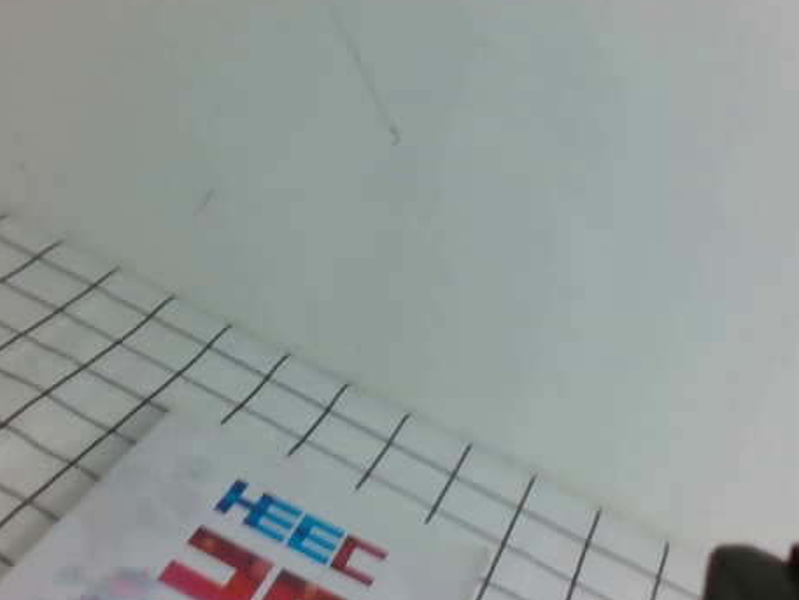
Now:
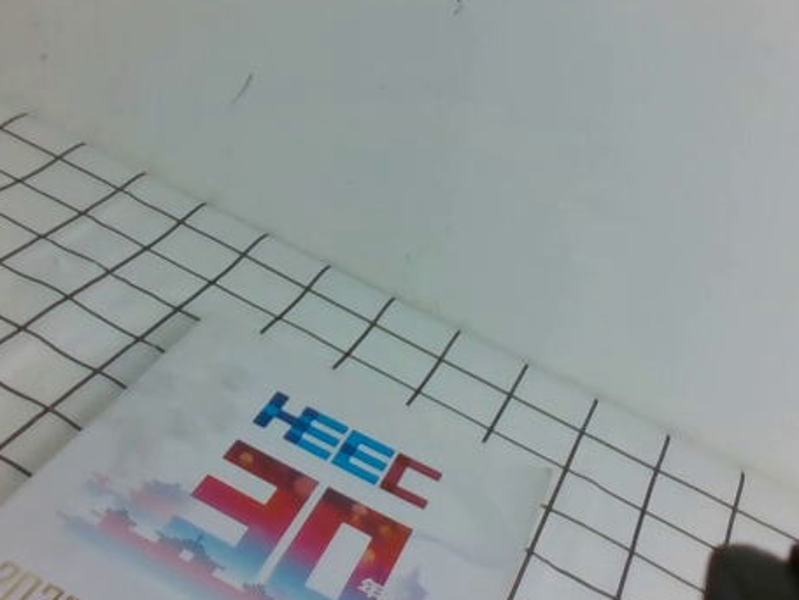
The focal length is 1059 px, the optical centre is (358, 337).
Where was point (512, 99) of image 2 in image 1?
[448, 211]
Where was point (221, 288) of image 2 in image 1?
[187, 379]
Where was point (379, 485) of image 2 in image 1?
[329, 564]
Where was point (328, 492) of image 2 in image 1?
[282, 573]
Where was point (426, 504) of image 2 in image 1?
[372, 582]
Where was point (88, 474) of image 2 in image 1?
[64, 562]
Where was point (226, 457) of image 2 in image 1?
[190, 542]
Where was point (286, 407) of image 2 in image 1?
[245, 494]
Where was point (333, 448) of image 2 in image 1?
[288, 531]
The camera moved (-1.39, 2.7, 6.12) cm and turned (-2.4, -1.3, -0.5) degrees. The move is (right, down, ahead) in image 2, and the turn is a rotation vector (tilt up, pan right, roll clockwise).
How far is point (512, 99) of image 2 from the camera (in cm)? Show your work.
In image 1: (448, 211)
Lens distortion: small
Corrected for the turn = (448, 211) rotated by (2.4, 1.3, 0.5) degrees = (474, 166)
Parallax in y = 166 − 99 = 67 px
Pixels from centre = 166 − 337 = -171 px
Depth = (focal length × move down − pixels from centre × move ahead) / parallax = (1059 × 2.7 − (-171) × 6.12) / 67 = (2859.3 − (-1046.52)) / 67 = 3905.82 / 67 = 58.3 cm
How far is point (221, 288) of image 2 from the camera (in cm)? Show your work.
In image 1: (187, 379)
Lens distortion: small
Corrected for the turn = (187, 379) rotated by (2.4, 1.3, 0.5) degrees = (212, 333)
Parallax in y = 333 − 288 = 45 px
Pixels from centre = 333 − 337 = -4 px
Depth = (focal length × move down − pixels from centre × move ahead) / parallax = (1059 × 2.7 − (-4) × 6.12) / 45 = (2859.3 − (-24.48)) / 45 = 2883.78 / 45 = 64.1 cm
